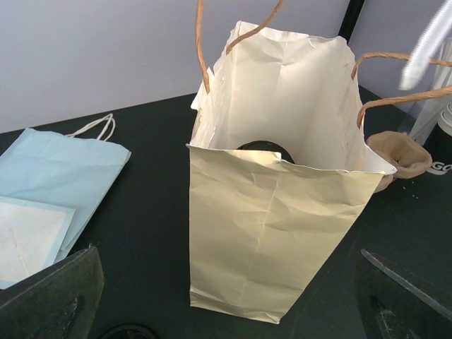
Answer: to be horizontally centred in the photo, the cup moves left.
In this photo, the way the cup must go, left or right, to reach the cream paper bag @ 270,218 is left.
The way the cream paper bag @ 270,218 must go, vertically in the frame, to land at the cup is up.
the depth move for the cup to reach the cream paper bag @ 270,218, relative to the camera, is closer
